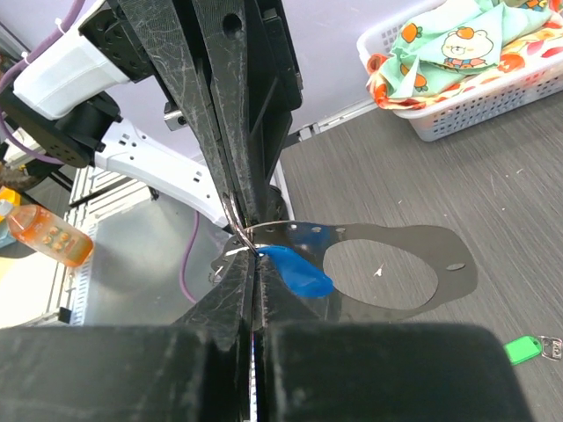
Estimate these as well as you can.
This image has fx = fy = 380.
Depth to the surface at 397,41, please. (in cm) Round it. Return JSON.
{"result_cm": 65}
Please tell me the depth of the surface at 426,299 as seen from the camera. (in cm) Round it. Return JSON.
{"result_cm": 51}
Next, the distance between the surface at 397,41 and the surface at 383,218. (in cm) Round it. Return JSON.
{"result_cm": 30}
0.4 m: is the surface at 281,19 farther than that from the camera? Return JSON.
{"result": false}
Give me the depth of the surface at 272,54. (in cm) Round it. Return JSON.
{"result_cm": 18}
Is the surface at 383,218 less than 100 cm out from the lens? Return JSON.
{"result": true}
